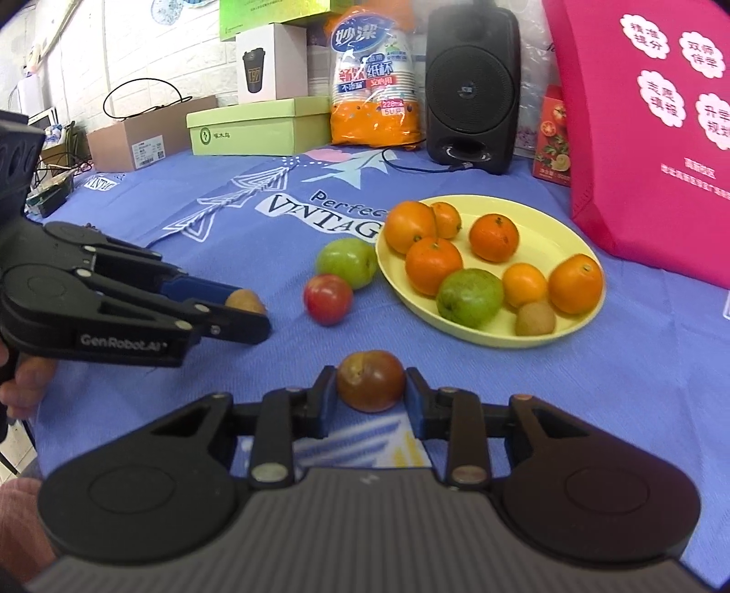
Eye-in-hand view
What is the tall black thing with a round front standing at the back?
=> A speaker
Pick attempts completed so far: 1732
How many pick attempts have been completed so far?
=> 1732 pick attempts have been completed so far.
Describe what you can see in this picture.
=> A black gripper holds a round reddish-brown fruit over a blue cloth, with a second gripper on the left, a yellow bowl of fruit, and boxes, a speaker and a pink bag behind.
Say the depth of the kiwi located at (244, 301). I need it in cm.
=> around 19.4 cm
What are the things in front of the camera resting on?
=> A blue printed tablecloth
Checking: how far is the dark red-brown plum located at (371, 381) from my camera right now in cm?
=> around 13.0 cm
